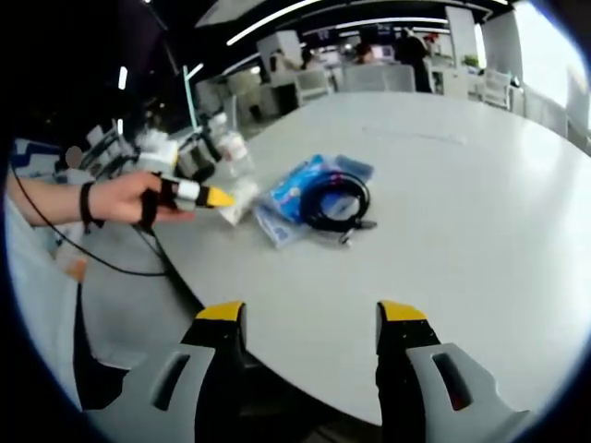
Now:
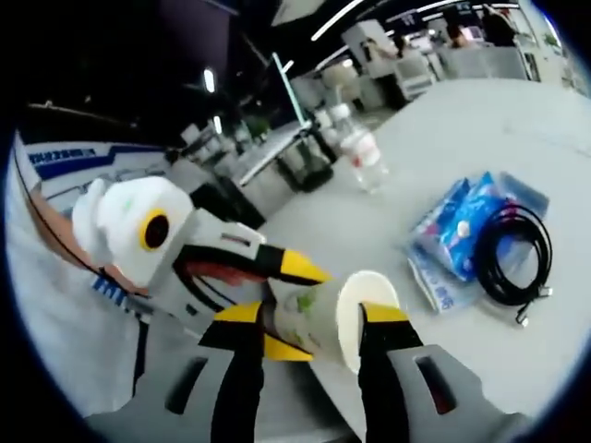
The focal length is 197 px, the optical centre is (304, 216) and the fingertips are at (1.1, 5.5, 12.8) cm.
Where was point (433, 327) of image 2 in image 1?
[276, 254]
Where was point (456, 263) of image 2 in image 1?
[287, 212]
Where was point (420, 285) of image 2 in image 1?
[263, 228]
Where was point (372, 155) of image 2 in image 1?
[240, 151]
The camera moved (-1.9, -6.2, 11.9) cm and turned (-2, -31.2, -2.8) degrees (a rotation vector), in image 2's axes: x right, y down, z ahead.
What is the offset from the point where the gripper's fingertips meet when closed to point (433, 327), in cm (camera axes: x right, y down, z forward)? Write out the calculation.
Same point in image 1: (276, 254)
Lens distortion: too large to triangulate
Depth by eye ≈ 13.9 cm
Right of the camera ≈ 12.6 cm
Down from the camera ≈ 10.9 cm
From the fingertips = (right, down, depth) - fingertips = (12.6, 10.9, 13.9) - (1.1, 5.5, 12.8) = (11.5, 5.4, 1.1) cm
Between the fingers? no
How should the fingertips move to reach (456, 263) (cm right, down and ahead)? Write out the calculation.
Same point in image 1: (287, 212)
Lens distortion: too large to triangulate
Depth by eye ≈ 15.1 cm
Right of the camera ≈ 15.4 cm
Down from the camera ≈ 4.7 cm
From the fingertips = (right, down, depth) - fingertips = (15.4, 4.7, 15.1) - (1.1, 5.5, 12.8) = (14.3, -0.8, 2.3) cm
Between the fingers? no
